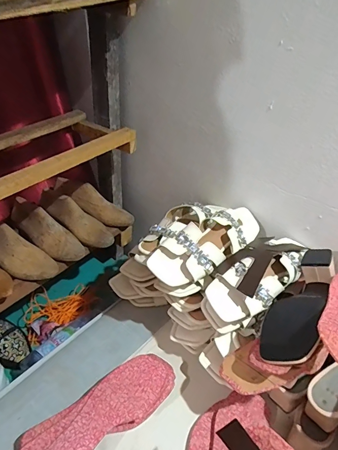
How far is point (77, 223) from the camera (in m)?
0.778
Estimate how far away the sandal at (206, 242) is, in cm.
62.2
